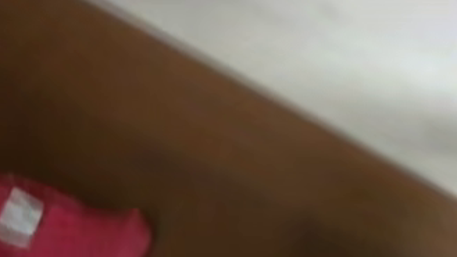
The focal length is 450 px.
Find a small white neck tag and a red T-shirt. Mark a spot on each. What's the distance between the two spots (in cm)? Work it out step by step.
Small white neck tag: at (21, 211), depth ~ 41.7 cm
Red T-shirt: at (38, 256), depth ~ 41.2 cm
Difference across the image ~ 4.5 cm
Depth difference = 41.7 - 41.2 = 0.5 cm
Total distance = sqrt(difference across the image**2 + depth difference**2) = sqrt(4.5**2 + 0.5**2) = 4.5 cm
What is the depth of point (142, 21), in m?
0.607
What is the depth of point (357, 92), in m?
0.610
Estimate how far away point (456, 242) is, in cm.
70.3
